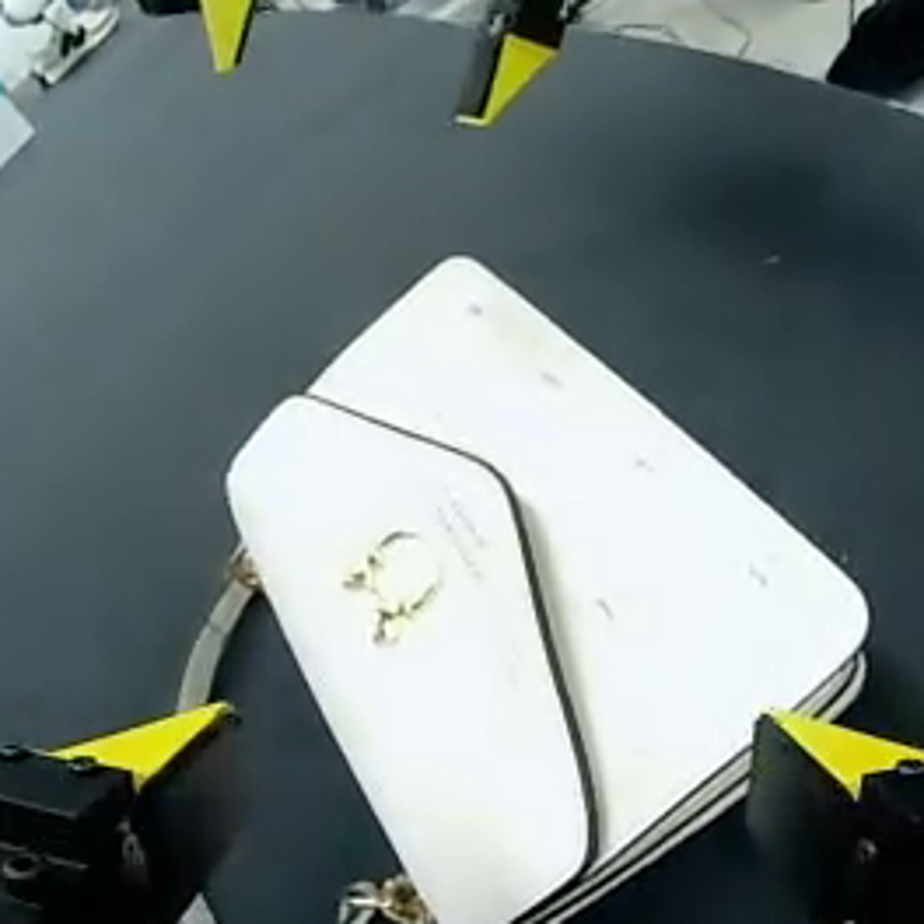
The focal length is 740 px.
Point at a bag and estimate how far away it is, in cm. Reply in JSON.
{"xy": [547, 582], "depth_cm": 19.8}
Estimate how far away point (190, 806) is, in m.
0.093
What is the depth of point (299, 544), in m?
0.239
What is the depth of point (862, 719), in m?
0.191
